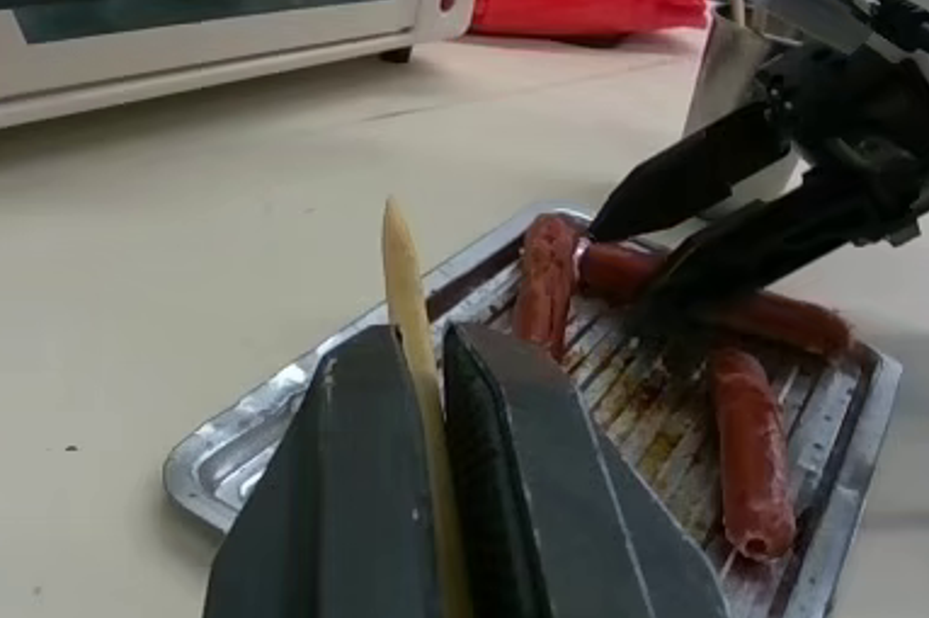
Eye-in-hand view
The physical width of the sausage at (753, 451) comes out to 0.7 inches.
